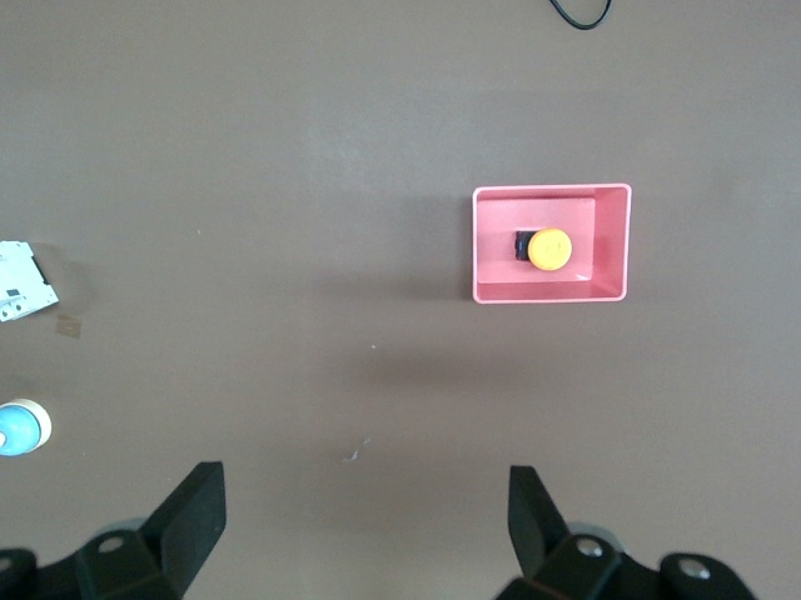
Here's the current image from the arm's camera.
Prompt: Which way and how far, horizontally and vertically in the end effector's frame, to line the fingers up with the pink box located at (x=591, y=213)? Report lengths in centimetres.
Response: Right by 21.1 centimetres; up by 11.2 centimetres.

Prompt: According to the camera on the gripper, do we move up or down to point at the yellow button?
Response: Up.

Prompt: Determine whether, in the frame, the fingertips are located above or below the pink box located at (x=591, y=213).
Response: Below.

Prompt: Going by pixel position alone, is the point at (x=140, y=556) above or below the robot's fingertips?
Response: Below.

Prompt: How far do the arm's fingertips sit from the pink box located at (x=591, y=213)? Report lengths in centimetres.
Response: Approx. 42.8 centimetres.

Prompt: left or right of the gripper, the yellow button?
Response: Right.

